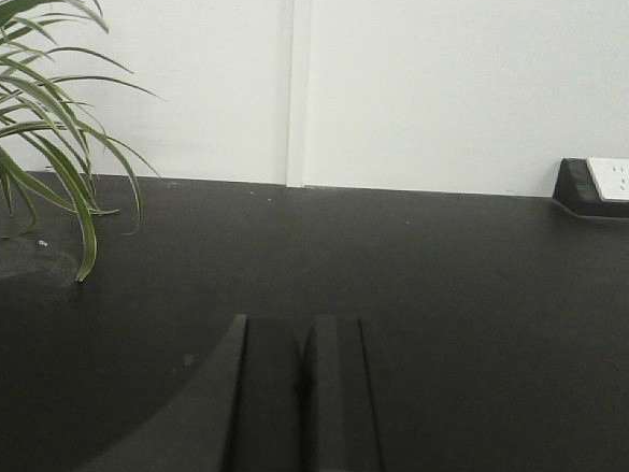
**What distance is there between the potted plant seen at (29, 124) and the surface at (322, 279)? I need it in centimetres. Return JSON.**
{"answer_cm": 31.5}

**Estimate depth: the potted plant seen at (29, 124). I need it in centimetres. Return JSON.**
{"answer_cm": 48.6}

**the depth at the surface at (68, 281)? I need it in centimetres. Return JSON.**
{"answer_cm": 51.6}

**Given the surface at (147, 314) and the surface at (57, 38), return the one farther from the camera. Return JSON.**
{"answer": "surface at (57, 38)"}

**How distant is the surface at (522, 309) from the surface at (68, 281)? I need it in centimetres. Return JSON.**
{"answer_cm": 43.9}

